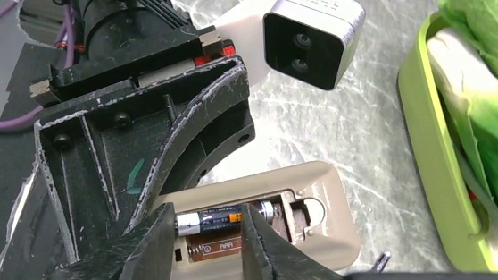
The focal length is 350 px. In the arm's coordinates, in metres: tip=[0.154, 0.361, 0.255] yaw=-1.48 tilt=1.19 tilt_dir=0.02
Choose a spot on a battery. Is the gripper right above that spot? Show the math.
Battery: at (217, 218)
Where the gripper would land: (205, 214)
Offset right in the picture ≈ 0.005 m
Offset up in the picture ≈ -0.002 m
Picture right, in the arm's axes = (cos(yaw), sin(yaw)) = (cos(-1.48), sin(-1.48)) = (0.091, -0.996)
Picture up, in the arm's axes = (-sin(yaw), cos(yaw)) = (0.996, 0.091)
Move = offset right × picture right + offset up × picture up = 0.005 × (0.091, -0.996) + (-0.002) × (0.996, 0.091) = (-0.002, -0.005) m
Goal = tip + move = (0.154, 0.361) + (-0.002, -0.005) = (0.152, 0.356) m
Distance to move = √((-0.002)² + (-0.005)²) = 0.005 m
Lined up (within 0.02 m)? 0.005 < 0.02, so yes
